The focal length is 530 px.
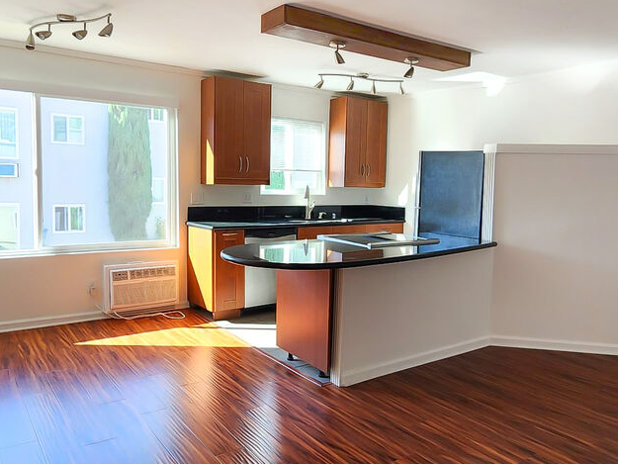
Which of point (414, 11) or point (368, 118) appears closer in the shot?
point (414, 11)

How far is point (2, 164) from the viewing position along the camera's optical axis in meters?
4.62

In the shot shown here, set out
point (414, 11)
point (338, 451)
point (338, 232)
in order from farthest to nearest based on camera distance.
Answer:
point (338, 232), point (414, 11), point (338, 451)

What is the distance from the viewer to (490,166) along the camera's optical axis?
4.19 m

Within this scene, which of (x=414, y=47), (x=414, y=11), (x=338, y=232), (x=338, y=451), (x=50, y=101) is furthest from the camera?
(x=338, y=232)

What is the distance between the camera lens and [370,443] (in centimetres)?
271

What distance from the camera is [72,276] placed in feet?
16.2

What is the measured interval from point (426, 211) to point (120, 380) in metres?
2.77

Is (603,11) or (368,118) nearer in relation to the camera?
(603,11)

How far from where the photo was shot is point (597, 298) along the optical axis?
4.11 m

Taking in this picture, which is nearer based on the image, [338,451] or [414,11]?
[338,451]

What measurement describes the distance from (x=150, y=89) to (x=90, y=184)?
105 cm

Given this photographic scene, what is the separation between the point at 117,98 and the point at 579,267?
4302mm

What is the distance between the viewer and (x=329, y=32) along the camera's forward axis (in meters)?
3.42

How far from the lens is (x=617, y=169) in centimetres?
400

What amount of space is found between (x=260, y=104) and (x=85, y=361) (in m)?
2.92

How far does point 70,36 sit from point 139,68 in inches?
33.7

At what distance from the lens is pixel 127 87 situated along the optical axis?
5078mm

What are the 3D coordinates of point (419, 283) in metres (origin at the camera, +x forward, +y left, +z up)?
(3.78, -0.82, -0.37)

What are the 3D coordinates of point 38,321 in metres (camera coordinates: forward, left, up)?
(4.81, 2.30, -0.76)

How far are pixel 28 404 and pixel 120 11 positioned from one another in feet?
8.10

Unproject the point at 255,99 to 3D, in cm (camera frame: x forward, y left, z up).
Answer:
(544, 51, 135)

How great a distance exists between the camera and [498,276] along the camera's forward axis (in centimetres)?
430
